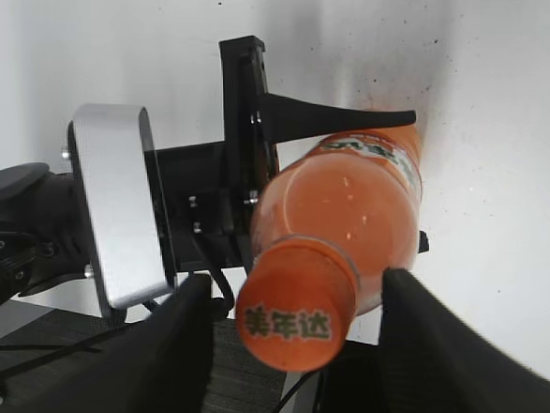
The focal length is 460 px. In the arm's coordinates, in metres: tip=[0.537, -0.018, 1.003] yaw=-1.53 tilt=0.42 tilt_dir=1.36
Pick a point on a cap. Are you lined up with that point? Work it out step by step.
Cap: pixel (295, 324)
Spot straight below the gripper: (297, 304)
Gap right in the picture ≈ 0.004 m
Gap up in the picture ≈ 0.003 m
Picture right, in the arm's axes = (cos(yaw), sin(yaw)) = (cos(-1.53), sin(-1.53)) = (0.041, -0.999)
Picture up, in the arm's axes = (-sin(yaw), cos(yaw)) = (0.999, 0.041)
Move = gap right × picture right + gap up × picture up = 0.004 × (0.041, -0.999) + 0.003 × (0.999, 0.041) = (0.003, -0.004) m
Target = tip + move = (0.537, -0.018) + (0.003, -0.004) = (0.540, -0.022) m
Distance to move = √(0.003² + (-0.004)²) = 0.005 m
Lined up (within 0.02 m)? 0.005 < 0.02, so yes
